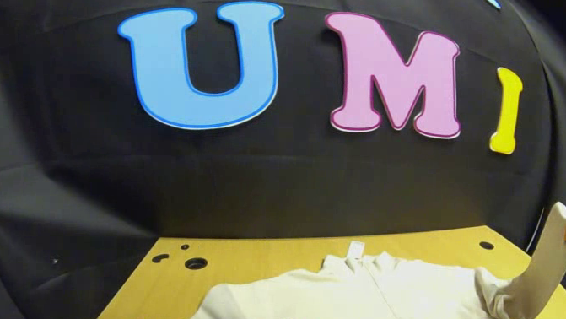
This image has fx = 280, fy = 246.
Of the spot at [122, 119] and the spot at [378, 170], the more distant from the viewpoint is the spot at [378, 170].
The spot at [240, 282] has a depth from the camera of 48.1 cm.
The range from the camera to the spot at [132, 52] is 46.3 cm.
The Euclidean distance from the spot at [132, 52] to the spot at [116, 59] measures 4.2 cm.
